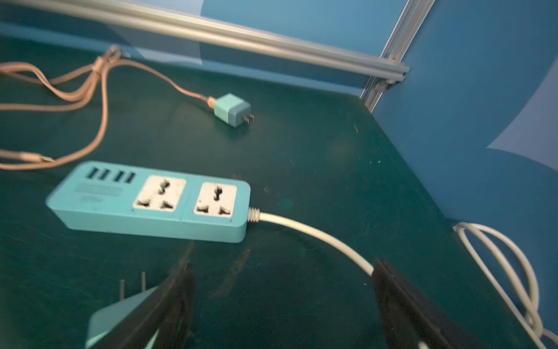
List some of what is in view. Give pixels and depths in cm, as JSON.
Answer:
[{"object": "blue power strip", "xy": [150, 202], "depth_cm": 17.7}]

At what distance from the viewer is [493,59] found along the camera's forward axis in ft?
0.889

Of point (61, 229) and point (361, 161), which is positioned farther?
point (361, 161)

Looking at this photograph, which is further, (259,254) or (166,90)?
(166,90)

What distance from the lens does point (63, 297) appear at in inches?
5.71

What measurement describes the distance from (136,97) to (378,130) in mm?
465

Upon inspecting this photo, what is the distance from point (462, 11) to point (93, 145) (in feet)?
1.884

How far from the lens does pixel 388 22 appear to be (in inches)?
16.29

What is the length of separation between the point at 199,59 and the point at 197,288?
40.1 cm

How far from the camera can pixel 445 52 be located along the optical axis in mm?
343

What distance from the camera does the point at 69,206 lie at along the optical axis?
15.9 centimetres

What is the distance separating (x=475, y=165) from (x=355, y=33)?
1.051 ft

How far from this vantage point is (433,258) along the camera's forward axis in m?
0.242

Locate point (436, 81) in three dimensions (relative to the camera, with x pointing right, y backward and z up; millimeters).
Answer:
(285, -355, 137)

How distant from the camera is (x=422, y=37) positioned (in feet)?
1.271

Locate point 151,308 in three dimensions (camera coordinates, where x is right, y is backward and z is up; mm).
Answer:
(-43, -66, -46)

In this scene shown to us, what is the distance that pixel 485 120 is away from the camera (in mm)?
276

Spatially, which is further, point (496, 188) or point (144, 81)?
point (144, 81)
